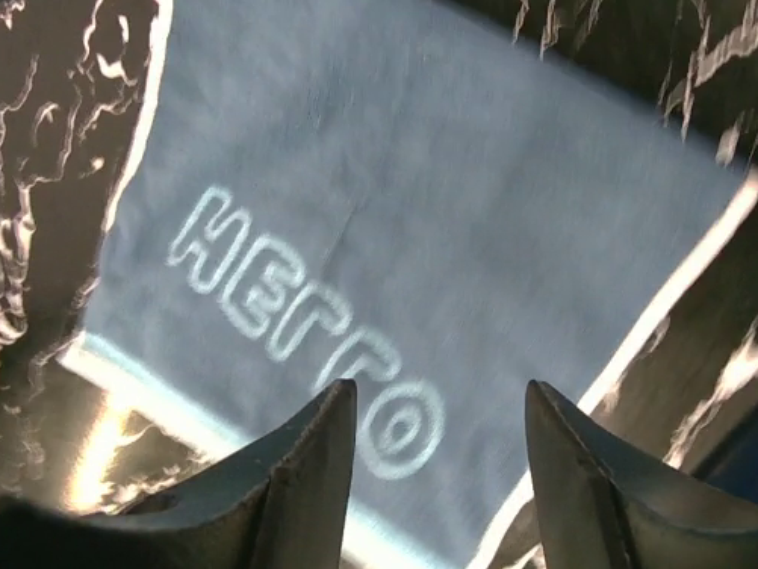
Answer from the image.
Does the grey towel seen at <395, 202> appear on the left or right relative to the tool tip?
Left.
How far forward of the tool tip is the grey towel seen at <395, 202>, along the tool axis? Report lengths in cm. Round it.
13 cm.
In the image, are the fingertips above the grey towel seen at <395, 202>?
No.
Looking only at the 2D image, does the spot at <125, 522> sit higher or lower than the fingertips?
Lower.
